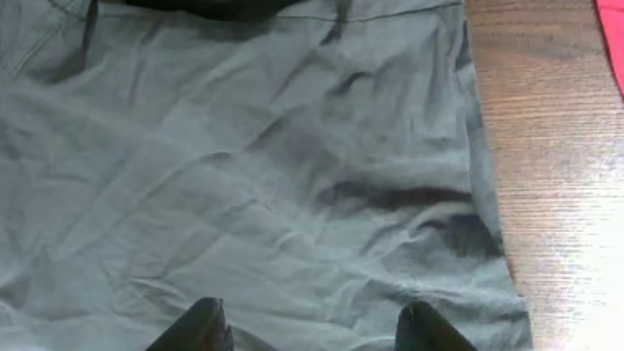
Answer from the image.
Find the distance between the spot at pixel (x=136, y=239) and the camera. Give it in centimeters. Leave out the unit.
36.9
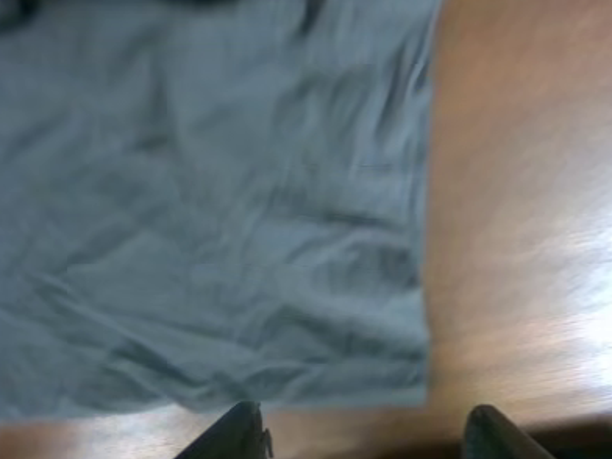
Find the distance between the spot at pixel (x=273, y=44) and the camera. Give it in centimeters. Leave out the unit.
26.6
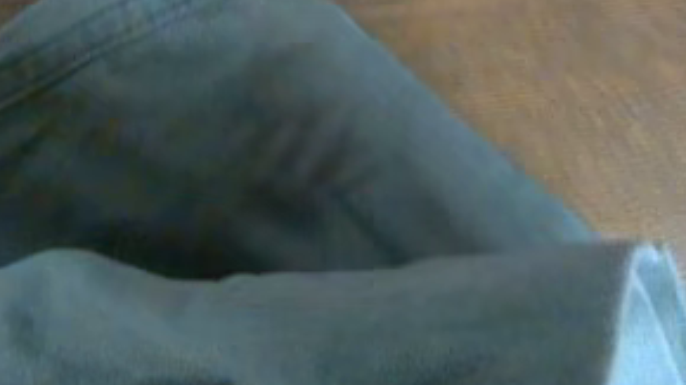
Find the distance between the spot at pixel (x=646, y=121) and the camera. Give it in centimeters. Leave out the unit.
22.4
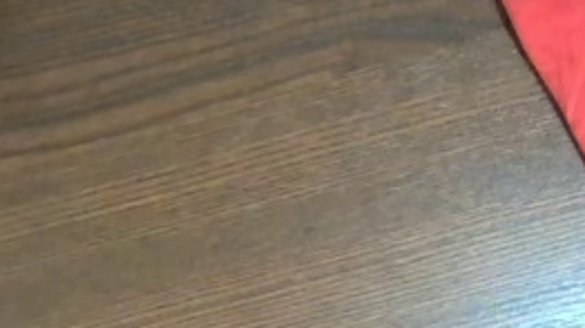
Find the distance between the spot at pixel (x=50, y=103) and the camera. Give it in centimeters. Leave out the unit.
27.4
